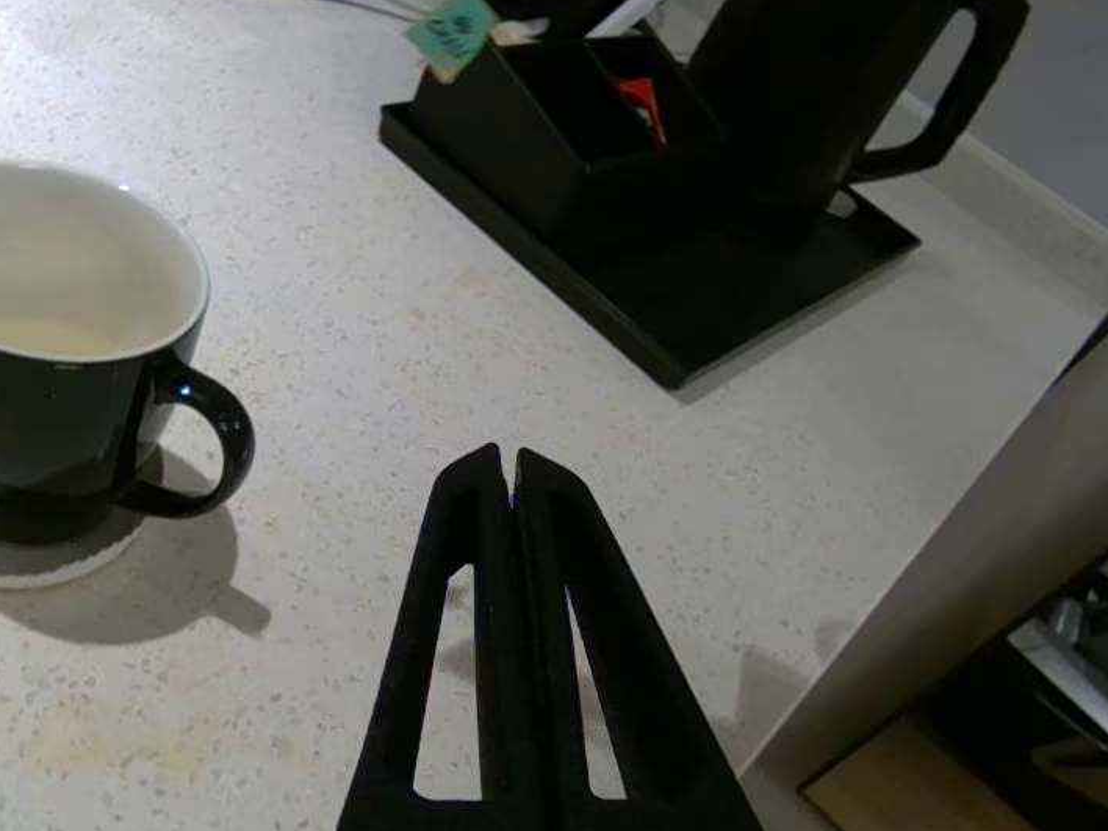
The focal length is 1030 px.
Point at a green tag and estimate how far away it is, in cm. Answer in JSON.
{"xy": [451, 36], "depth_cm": 51.9}
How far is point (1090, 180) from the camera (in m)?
0.839
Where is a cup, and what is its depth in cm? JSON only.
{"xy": [39, 279], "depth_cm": 33.7}
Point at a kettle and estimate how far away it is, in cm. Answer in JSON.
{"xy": [827, 28], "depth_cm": 59.1}
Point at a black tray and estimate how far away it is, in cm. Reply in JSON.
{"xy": [694, 299], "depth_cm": 59.2}
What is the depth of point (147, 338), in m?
0.332
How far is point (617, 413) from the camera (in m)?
0.507
